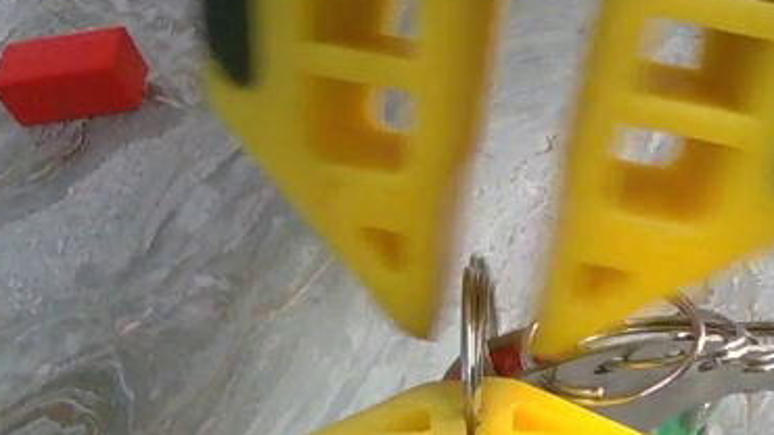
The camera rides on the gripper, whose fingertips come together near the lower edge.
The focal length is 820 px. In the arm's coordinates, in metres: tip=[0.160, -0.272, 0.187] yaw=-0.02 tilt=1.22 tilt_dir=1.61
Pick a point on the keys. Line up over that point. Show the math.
Keys: at (505, 356)
Spot straight below the gripper: below the picture
Error right in the picture ≈ 0.005 m
Error up in the picture ≈ 0.009 m
Picture right, in the arm's axes = (cos(yaw), sin(yaw)) = (cos(-0.02), sin(-0.02)) = (1.000, -0.020)
Picture up, in the arm's axes = (-sin(yaw), cos(yaw)) = (0.020, 1.000)
Move = error right × picture right + error up × picture up = 0.005 × (1.000, -0.020) + 0.009 × (0.020, 1.000) = (0.005, 0.009) m
New position = tip + move = (0.160, -0.272) + (0.005, 0.009) = (0.165, -0.263) m
Length of the move = √(0.005² + 0.009²) = 0.010 m
Lined up to begin with (within 0.02 m)? 0.010 < 0.02, so yes
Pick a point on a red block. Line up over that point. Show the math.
Red block: at (70, 74)
Spot straight below the gripper: below the picture
Error right in the picture ≈ -0.201 m
Error up in the picture ≈ 0.232 m
Picture right, in the arm's axes = (cos(yaw), sin(yaw)) = (cos(-0.02), sin(-0.02)) = (1.000, -0.020)
Picture up, in the arm's axes = (-sin(yaw), cos(yaw)) = (0.020, 1.000)
Move = error right × picture right + error up × picture up = -0.201 × (1.000, -0.020) + 0.232 × (0.020, 1.000) = (-0.196, 0.236) m
New position = tip + move = (0.160, -0.272) + (-0.196, 0.236) = (-0.036, -0.036) m
Length of the move = √((-0.196)² + 0.236²) = 0.307 m
Lined up to begin with (within 0.02 m)? 0.307 ≥ 0.02, so no
